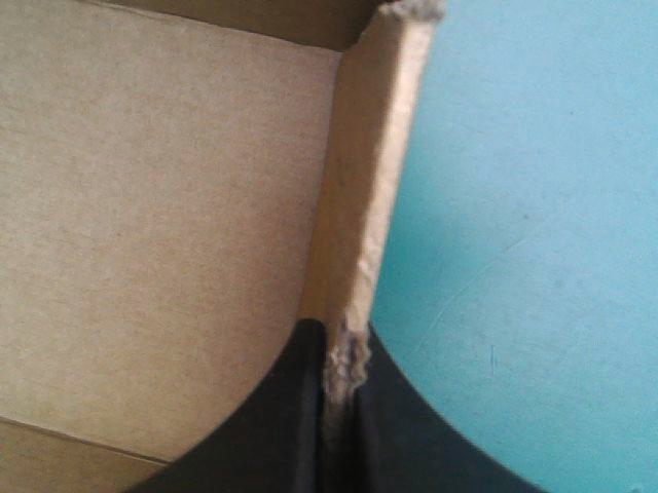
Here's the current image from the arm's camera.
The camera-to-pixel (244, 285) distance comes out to 7.6 inches.
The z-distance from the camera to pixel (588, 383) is 7.6 inches.
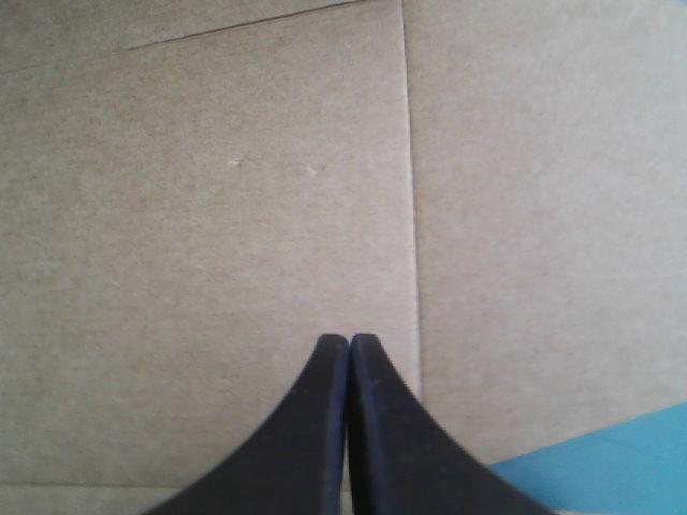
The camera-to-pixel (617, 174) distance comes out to 10.2 inches.
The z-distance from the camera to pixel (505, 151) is 10.6 inches.
